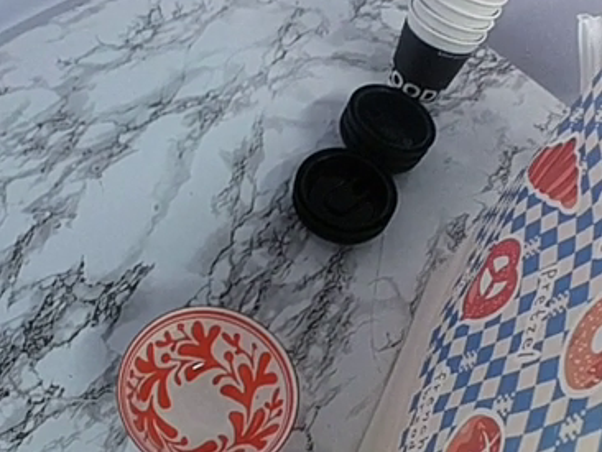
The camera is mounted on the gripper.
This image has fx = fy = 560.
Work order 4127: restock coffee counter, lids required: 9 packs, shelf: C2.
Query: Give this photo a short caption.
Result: Cup lids, paper cups and a patterned dish on a marbled tabletop
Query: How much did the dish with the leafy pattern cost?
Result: The photo can't show its price.
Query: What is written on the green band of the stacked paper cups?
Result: The band is black, not green; its lettering is only partly visible.
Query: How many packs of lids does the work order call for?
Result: 9 packs
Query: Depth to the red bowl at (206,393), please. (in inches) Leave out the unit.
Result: 14.7
